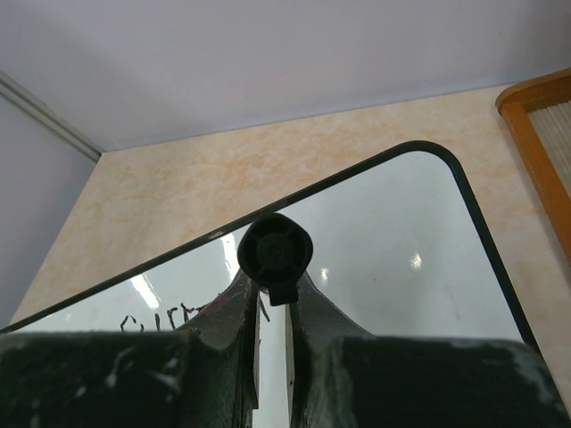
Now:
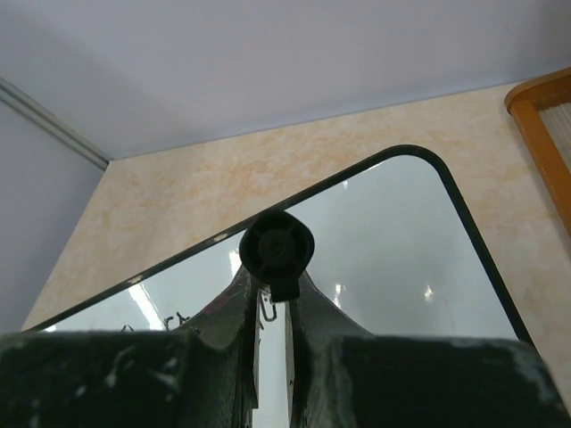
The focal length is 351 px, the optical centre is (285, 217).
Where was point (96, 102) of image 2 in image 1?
[91, 93]
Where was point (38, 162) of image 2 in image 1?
[29, 152]
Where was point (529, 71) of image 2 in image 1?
[519, 74]
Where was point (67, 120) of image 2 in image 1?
[59, 111]
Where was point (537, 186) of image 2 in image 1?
[525, 184]
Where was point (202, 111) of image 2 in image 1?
[198, 104]
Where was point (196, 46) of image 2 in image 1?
[196, 40]
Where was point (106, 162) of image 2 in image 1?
[98, 154]
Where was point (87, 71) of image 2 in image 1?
[83, 61]
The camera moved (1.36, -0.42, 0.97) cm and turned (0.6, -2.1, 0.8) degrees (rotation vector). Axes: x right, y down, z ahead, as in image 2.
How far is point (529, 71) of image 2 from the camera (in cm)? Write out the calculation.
In image 1: (519, 74)
Lens distortion: small
With the camera's turn undone = (519, 74) rotated by (-0.6, 2.1, -0.8) degrees = (535, 71)
Parallax in x = 535 - 529 = 6 px, too small to triangulate
Estimated depth ≈ 42.4 cm
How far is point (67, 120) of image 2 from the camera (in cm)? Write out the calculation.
In image 1: (59, 111)
Lens distortion: small
With the camera's turn undone = (59, 111) rotated by (-0.6, 2.1, -0.8) degrees = (76, 120)
Parallax in x = 76 - 67 = 9 px, too small to triangulate
Estimated depth ≈ 75.4 cm
